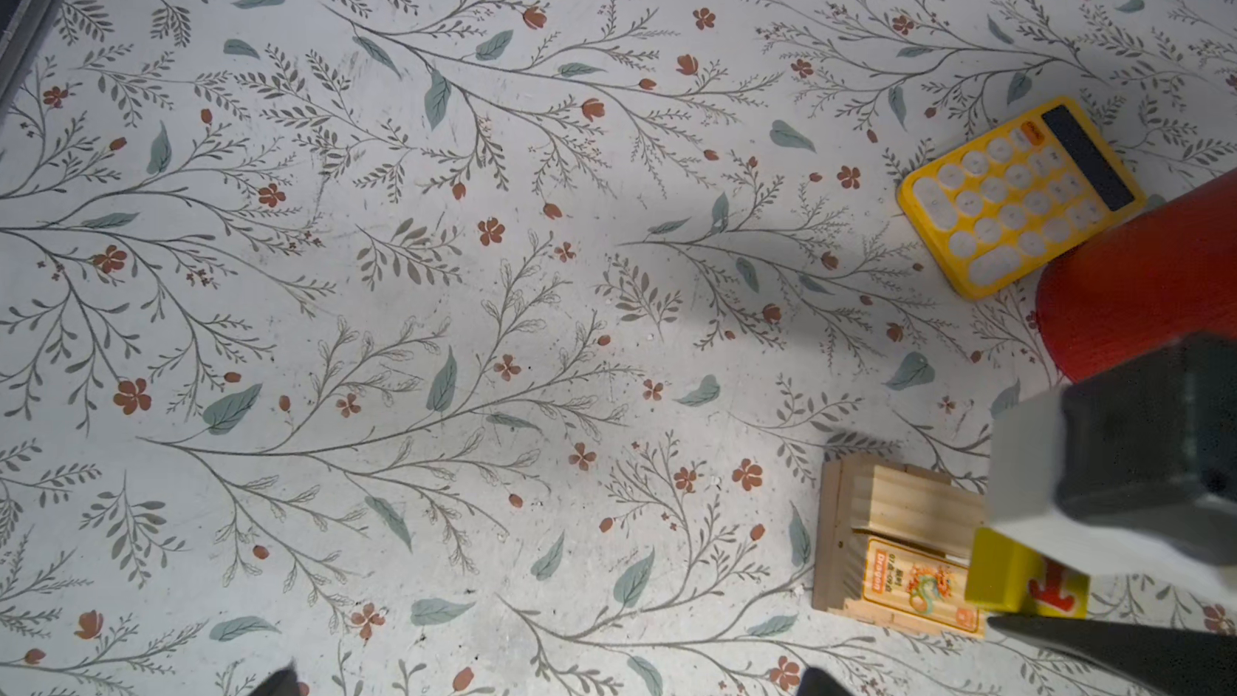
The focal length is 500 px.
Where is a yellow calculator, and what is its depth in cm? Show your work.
Pixel: (1036, 185)
Edge pixels: (986, 133), (1054, 258)
Apparent size = √((1054 - 986)² + (258 - 133)²) = 142 px
Real size ≈ 8.5 cm
Depth = focal length × real size / apparent size = 500 × 8.5 / 142 = 29.9 cm
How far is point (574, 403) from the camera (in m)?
0.28
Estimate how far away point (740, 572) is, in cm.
26.6
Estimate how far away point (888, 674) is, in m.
0.26
